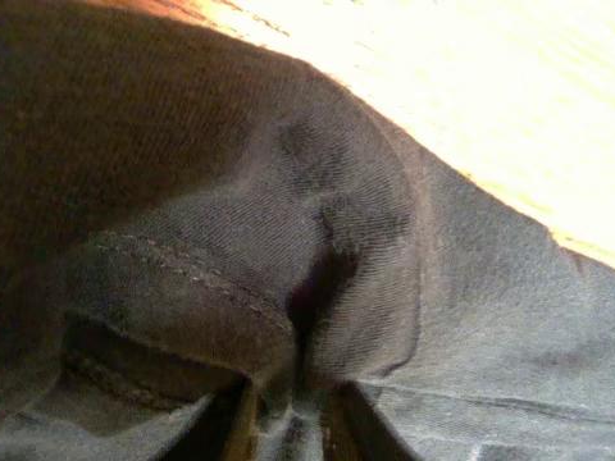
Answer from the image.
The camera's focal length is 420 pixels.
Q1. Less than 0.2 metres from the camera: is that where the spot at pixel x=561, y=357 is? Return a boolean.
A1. true

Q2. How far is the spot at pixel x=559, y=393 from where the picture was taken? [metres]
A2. 0.140 metres

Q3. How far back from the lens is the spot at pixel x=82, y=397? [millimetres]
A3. 84 millimetres

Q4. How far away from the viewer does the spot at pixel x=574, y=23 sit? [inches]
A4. 3.9 inches

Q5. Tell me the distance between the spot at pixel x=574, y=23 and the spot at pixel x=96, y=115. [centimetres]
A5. 10.6 centimetres

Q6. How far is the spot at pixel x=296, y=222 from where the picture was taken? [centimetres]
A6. 8.8 centimetres

